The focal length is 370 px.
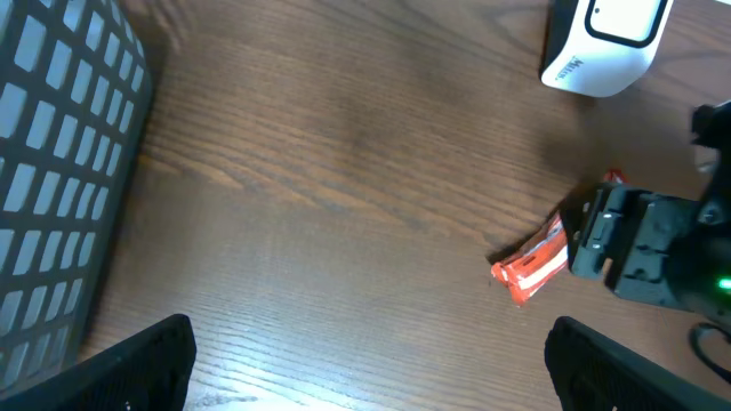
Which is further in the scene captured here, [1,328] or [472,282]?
[472,282]

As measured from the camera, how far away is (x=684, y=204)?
0.710ft

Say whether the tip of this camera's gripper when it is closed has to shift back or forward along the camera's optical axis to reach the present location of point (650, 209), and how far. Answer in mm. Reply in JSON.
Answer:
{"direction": "forward", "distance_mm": 122}

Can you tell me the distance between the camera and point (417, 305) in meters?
0.360

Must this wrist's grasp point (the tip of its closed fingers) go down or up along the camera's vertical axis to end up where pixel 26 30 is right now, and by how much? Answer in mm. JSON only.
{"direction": "up", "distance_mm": 121}

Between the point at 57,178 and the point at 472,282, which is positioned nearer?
the point at 57,178

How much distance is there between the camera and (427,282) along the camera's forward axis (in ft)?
1.193

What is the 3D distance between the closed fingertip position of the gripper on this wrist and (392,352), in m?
0.279

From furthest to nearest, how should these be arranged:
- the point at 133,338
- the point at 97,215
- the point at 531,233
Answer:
the point at 531,233
the point at 97,215
the point at 133,338

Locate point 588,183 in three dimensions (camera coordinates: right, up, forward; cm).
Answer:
(23.6, 2.5, 39.5)

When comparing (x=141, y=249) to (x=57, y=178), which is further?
(x=141, y=249)

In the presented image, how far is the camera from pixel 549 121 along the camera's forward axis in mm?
398

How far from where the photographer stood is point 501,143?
389 millimetres

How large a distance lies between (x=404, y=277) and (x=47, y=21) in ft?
1.029

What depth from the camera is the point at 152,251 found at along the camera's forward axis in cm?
34.0

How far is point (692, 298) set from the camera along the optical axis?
0.204m

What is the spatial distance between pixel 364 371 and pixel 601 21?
0.394 meters

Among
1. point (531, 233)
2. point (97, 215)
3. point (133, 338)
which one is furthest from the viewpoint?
point (531, 233)

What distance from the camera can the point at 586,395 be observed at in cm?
8.2

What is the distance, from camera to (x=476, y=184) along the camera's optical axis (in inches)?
14.99

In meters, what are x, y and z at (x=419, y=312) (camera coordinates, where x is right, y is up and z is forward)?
(0.049, -0.103, 0.359)

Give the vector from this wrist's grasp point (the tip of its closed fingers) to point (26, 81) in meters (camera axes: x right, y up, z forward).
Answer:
(-0.175, 0.098, 0.094)

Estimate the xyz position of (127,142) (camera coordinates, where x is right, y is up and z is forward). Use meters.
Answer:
(-0.205, 0.055, 0.312)

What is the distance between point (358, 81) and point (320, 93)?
41mm

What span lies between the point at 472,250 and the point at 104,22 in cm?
35.0

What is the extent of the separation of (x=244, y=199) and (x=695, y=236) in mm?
339

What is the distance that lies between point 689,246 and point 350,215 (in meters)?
0.254
